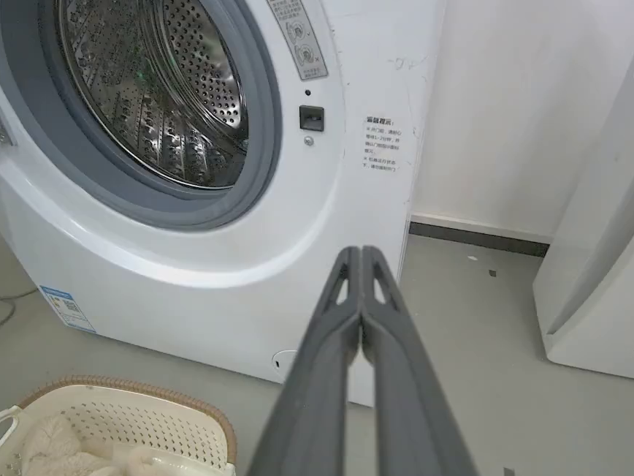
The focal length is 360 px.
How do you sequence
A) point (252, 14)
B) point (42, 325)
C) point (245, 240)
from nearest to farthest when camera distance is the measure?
1. point (252, 14)
2. point (245, 240)
3. point (42, 325)

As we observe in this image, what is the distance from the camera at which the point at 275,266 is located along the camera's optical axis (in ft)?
1.48

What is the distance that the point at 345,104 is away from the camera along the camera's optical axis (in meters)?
0.30

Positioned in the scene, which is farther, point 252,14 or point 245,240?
point 245,240

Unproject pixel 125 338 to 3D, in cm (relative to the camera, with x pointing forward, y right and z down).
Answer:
(68.4, -34.5, 18.2)

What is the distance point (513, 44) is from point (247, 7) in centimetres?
58.9

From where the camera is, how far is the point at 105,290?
598mm

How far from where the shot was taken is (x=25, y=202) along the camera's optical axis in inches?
20.50

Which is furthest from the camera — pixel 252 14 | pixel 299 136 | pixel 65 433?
pixel 65 433

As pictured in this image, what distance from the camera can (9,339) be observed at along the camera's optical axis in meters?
0.75

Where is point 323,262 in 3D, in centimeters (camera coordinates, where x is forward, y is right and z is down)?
(41.0, 0.8, 2.8)

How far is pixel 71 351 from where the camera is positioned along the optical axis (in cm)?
72.4

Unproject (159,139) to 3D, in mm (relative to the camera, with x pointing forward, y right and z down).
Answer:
(572, -239, -150)

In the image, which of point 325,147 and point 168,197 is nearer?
point 325,147

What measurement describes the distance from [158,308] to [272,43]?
437mm

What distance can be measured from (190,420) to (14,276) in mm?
699

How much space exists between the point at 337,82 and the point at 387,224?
0.454 feet

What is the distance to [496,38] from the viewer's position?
65.5 cm

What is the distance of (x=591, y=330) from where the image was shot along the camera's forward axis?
55.4 centimetres

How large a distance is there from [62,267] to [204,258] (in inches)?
10.41

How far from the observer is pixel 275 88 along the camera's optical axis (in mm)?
335

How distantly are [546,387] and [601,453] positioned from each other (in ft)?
0.41

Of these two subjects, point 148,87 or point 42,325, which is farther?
point 42,325
